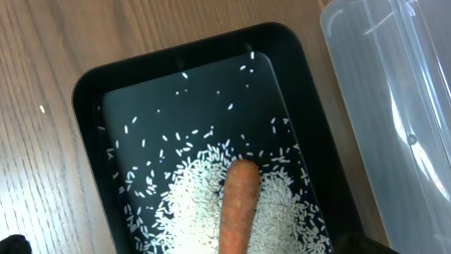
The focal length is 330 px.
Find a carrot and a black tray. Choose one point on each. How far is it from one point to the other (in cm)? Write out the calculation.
Carrot: at (243, 176), depth ≈ 25.9 cm
Black tray: at (129, 88), depth ≈ 28.0 cm
Gap across the image ≈ 11.8 cm
Depth gap = 28.0 − 25.9 = 2.1 cm
Distance = √(gap across the image² + depth gap²) = √(11.8² + 2.1²) = 12.0 cm
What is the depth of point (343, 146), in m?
0.301
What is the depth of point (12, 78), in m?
0.271
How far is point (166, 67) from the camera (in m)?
0.279
